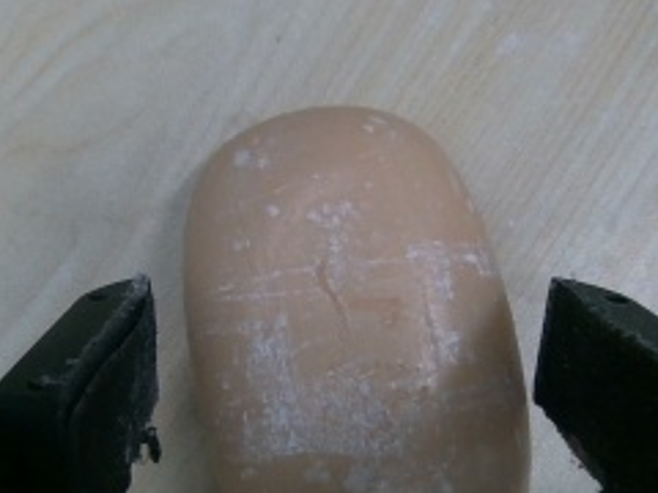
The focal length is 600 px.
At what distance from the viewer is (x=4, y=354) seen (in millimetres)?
118

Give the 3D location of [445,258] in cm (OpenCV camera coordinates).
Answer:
(2.0, 0.2, 10.2)

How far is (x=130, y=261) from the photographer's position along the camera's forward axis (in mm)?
123

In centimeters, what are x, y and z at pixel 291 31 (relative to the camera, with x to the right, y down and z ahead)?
(-0.9, -4.8, 13.6)

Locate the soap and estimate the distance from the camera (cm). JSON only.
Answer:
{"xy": [352, 362], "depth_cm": 9.6}

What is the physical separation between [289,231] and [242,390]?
0.03 meters

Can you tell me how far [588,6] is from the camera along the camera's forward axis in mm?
142

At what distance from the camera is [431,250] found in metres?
0.10

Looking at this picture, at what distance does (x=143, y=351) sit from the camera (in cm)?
8.7

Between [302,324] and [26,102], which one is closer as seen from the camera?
[302,324]

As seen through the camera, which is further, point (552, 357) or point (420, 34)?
point (420, 34)

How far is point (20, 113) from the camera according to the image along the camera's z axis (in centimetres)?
12.8

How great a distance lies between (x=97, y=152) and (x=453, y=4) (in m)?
0.09

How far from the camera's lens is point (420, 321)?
98 mm

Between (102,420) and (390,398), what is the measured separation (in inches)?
1.77

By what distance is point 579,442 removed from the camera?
0.09 metres

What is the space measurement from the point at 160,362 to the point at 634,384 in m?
0.09
